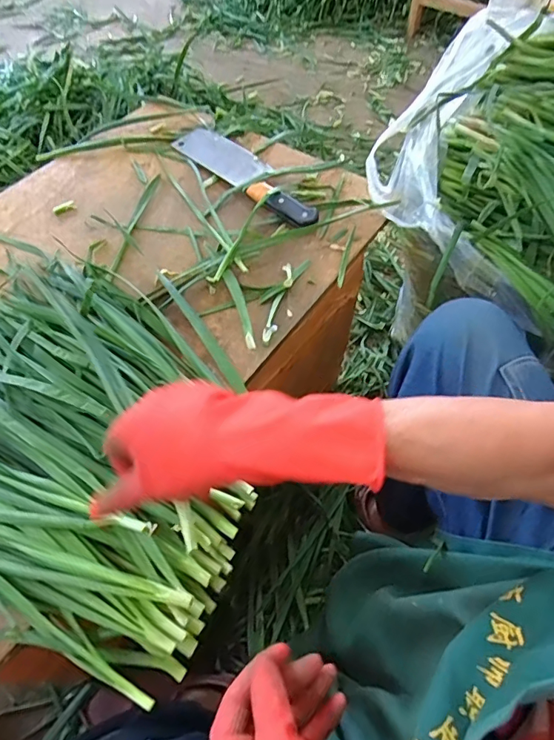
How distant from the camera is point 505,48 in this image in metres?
0.569

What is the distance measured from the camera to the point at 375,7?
65.46 inches

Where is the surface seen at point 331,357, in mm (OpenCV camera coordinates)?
(92, -21, 798)

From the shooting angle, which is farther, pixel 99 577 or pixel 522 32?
pixel 522 32

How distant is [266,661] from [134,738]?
131mm

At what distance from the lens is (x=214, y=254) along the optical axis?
55.7 cm

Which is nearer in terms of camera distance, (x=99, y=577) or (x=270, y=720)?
(x=270, y=720)

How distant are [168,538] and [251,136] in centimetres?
59.3

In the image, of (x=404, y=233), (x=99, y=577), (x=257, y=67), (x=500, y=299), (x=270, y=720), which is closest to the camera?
(x=270, y=720)

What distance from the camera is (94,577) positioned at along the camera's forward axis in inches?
12.96

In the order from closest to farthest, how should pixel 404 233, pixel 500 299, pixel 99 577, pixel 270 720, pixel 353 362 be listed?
pixel 270 720 < pixel 99 577 < pixel 500 299 < pixel 404 233 < pixel 353 362

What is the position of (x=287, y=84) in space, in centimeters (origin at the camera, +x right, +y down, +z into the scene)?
(3.3, -88.2, 146.5)

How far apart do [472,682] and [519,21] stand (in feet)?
2.233

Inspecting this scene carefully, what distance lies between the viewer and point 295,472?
0.265 m

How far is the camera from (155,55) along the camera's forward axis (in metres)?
1.155

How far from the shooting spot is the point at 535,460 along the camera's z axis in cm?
26.9

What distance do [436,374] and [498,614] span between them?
214 millimetres

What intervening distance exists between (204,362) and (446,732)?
349mm

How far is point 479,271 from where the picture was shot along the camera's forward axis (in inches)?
21.30

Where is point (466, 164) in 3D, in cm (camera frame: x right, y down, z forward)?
(22.6, -24.4, 56.4)

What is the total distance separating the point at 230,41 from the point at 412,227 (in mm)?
1471

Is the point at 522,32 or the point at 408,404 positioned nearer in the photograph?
the point at 408,404

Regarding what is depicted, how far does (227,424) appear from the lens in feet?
0.914
